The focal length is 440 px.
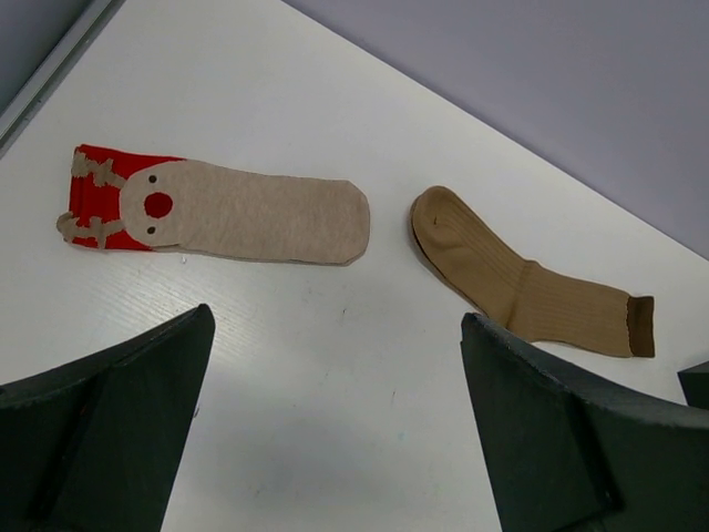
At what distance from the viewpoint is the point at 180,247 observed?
35.3 centimetres

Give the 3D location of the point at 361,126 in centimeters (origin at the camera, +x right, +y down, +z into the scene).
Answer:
(0.9, -14.2, 43.2)

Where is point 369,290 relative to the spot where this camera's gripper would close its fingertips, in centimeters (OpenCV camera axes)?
(2.1, 0.3, 25.0)

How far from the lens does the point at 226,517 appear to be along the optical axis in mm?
328

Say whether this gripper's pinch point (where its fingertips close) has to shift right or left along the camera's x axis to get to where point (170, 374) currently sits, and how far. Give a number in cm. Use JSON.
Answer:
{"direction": "left", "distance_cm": 4.3}

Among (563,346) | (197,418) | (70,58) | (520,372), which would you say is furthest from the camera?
(563,346)

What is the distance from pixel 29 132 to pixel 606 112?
1.672 ft

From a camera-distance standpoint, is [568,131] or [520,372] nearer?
[520,372]

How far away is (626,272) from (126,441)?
548 millimetres

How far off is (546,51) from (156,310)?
39.9 cm

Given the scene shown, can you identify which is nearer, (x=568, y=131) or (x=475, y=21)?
(x=475, y=21)

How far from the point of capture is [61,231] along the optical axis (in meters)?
0.32

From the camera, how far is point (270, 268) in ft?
1.23

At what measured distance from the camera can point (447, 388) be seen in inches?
15.87

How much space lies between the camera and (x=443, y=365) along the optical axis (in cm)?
40.7

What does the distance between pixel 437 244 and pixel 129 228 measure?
10.53 inches

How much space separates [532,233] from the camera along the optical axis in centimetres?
46.9

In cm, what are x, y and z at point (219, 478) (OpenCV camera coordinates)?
(-10.3, 16.1, 33.2)

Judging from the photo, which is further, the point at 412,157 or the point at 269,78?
the point at 412,157

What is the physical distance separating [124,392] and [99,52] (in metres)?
0.39

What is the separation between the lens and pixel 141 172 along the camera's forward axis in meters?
0.35

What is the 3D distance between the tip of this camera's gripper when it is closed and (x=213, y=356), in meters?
0.23

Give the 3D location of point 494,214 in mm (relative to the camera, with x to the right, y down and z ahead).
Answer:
(150, -58, 459)

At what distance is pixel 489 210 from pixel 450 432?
0.23 m

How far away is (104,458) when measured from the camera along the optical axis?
0.09 metres

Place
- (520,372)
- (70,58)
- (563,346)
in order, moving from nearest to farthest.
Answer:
(520,372) < (70,58) < (563,346)

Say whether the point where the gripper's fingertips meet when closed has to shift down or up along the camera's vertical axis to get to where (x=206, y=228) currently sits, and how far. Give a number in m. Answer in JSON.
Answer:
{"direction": "up", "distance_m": 0.051}
